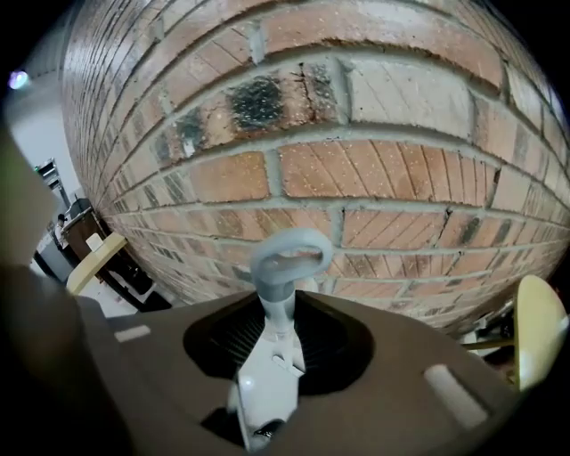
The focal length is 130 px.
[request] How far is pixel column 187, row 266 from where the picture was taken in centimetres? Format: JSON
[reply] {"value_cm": 33.4}
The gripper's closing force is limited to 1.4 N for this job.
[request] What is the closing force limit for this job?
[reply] The closing force limit is 1.4 N.
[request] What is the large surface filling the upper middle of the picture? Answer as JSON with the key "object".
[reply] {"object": "brick wall"}
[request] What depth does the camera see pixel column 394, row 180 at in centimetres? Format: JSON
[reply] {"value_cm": 9.1}
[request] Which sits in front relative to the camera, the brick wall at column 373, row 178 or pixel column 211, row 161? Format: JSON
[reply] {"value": "brick wall at column 373, row 178"}
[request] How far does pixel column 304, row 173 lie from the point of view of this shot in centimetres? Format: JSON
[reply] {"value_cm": 11.1}
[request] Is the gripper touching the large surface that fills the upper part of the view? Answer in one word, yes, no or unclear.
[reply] Unclear
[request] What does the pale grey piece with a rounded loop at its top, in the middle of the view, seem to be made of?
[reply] It seems to be made of plastic.
